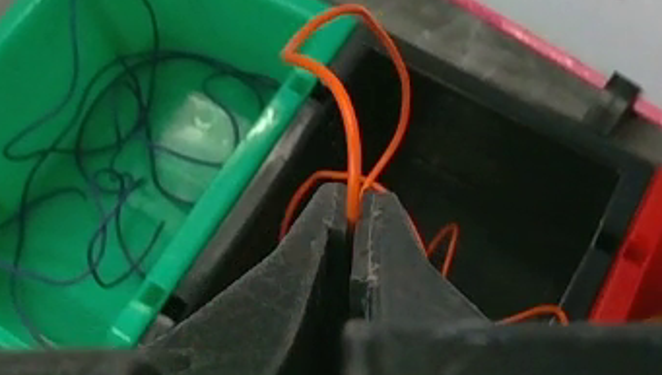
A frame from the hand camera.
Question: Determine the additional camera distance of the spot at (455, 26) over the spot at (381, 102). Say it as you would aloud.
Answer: Seven centimetres.

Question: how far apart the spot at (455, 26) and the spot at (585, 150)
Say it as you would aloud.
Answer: Thirteen centimetres.

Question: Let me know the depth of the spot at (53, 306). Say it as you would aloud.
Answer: Thirty-six centimetres.

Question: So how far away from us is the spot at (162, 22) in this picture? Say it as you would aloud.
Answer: Thirty-eight centimetres.

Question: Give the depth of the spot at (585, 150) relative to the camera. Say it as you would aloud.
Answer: Twenty-nine centimetres.

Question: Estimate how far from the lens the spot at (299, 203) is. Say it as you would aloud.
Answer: Thirty-one centimetres.

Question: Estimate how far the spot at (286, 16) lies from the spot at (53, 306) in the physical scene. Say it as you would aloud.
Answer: Fifteen centimetres.

